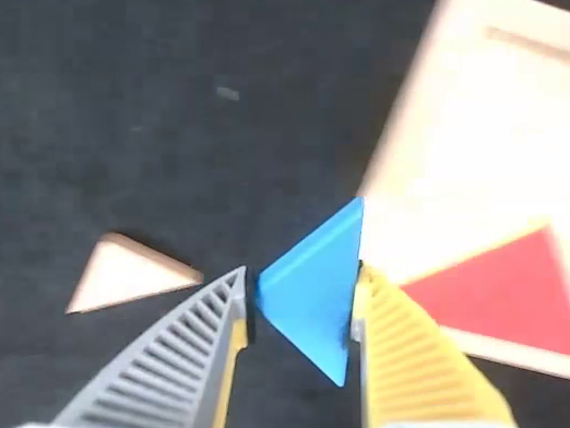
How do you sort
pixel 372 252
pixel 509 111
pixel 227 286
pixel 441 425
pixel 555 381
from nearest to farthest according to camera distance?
pixel 441 425 < pixel 227 286 < pixel 509 111 < pixel 372 252 < pixel 555 381

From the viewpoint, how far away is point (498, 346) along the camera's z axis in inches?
7.67

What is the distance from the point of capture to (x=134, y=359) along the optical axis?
0.094 metres

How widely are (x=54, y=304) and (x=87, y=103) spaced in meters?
0.082

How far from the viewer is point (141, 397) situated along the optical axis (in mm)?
86

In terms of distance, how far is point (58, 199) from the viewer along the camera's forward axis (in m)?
0.174

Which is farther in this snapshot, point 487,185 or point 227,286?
point 487,185

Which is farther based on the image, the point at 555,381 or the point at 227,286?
the point at 555,381

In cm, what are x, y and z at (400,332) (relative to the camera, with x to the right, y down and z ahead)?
(2.5, 2.5, 10.7)

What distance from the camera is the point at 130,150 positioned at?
16.6 centimetres

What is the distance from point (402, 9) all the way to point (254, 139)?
60 millimetres

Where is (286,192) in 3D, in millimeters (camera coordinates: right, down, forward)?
(1, -7, 171)

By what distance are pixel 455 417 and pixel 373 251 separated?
0.100m

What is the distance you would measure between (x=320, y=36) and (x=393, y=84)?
0.027 m

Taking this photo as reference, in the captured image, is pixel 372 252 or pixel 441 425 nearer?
pixel 441 425

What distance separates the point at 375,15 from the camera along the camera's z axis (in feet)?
0.480

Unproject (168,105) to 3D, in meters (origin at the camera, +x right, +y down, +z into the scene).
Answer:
(-0.037, -0.035, 0.159)

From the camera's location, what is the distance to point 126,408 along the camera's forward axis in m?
0.084

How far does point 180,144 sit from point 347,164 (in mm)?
56

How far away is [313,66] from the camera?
0.153 meters

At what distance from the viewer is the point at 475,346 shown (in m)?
0.195

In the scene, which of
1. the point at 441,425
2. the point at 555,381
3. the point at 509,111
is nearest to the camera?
the point at 441,425
